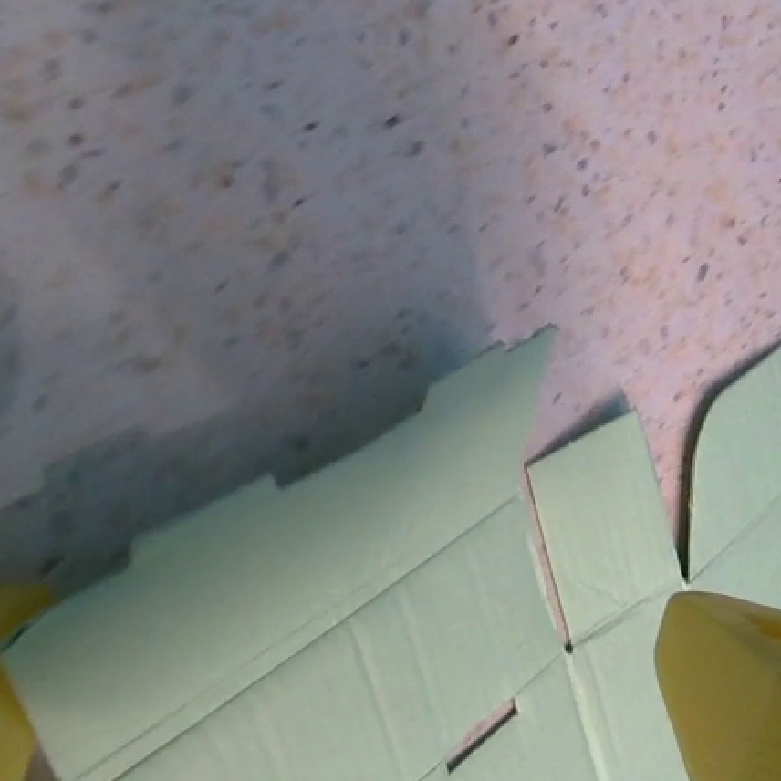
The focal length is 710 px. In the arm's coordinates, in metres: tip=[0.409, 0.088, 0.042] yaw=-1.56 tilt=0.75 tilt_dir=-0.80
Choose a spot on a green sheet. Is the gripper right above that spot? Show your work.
Green sheet: pixel (365, 639)
Going straight down, the gripper lands at: (275, 582)
Offset right in the picture ≈ 0.019 m
Offset up in the picture ≈ -0.014 m
Picture right, in the arm's axes = (cos(yaw), sin(yaw)) = (cos(-1.56), sin(-1.56)) = (0.011, -1.000)
Picture up, in the arm's axes = (-sin(yaw), cos(yaw)) = (1.000, 0.011)
Move = offset right · picture right + offset up · picture up = 0.019 · (0.011, -1.000) + (-0.014) · (1.000, 0.011) = (-0.014, -0.019) m
Goal = tip + move = (0.409, 0.088) + (-0.014, -0.019) = (0.395, 0.069) m
Distance to move = √((-0.014)² + (-0.019)²) = 0.024 m
Lined up (within 0.02 m)? 0.024 ≥ 0.02, so no
